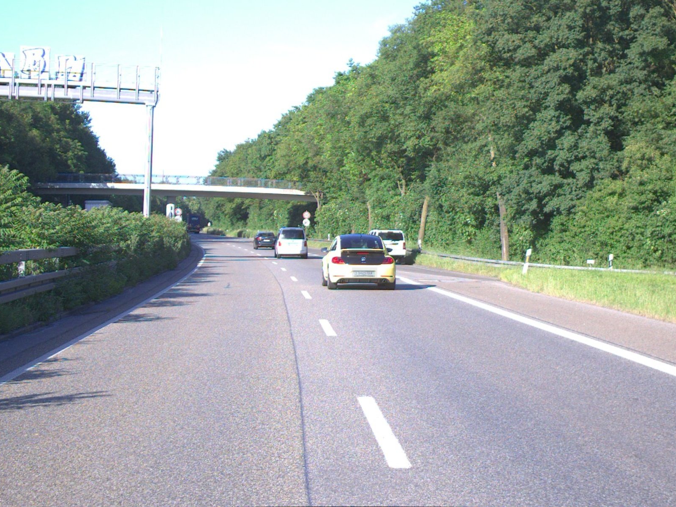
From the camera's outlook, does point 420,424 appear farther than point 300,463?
Yes

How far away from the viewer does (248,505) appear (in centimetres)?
815

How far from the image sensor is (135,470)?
9278 mm

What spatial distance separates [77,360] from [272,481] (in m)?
8.37

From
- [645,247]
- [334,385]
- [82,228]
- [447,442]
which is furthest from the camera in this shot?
[645,247]

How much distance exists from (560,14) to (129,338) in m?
44.9

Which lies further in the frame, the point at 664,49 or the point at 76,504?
the point at 664,49

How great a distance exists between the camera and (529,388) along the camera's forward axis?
14324 mm

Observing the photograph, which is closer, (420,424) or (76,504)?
(76,504)

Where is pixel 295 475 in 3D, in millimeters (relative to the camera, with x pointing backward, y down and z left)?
(-9197, 1398, 268)

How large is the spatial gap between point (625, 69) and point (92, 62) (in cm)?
2587

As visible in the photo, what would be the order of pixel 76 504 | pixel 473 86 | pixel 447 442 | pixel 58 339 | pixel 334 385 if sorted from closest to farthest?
pixel 76 504
pixel 447 442
pixel 334 385
pixel 58 339
pixel 473 86

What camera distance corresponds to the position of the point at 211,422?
461 inches

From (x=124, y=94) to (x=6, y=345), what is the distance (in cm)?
5220

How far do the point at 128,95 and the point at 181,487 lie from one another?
62778mm

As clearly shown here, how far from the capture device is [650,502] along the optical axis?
8338mm

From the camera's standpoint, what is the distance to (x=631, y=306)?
2965 centimetres

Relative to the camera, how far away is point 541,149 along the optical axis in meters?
60.7

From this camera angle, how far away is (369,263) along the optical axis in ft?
121

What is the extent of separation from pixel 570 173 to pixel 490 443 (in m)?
52.2

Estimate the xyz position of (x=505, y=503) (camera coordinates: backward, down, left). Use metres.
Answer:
(-8.26, 1.42, -0.96)

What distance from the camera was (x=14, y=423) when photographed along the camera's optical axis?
37.5 ft

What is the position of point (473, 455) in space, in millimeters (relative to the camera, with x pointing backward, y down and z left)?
(-9974, 1379, -934)
